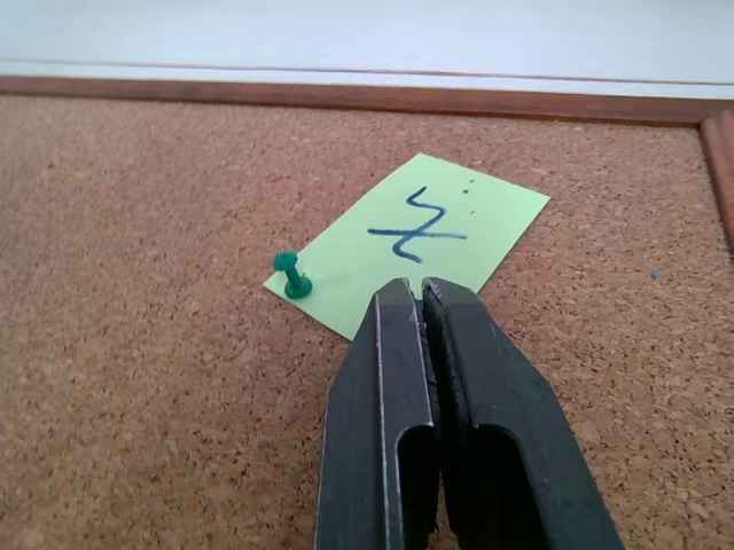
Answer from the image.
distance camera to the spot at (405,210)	0.147 m
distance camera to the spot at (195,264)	0.141 m
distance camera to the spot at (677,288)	0.115 m
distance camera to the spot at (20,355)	0.123 m
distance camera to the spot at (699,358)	0.101 m
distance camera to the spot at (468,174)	0.155 m
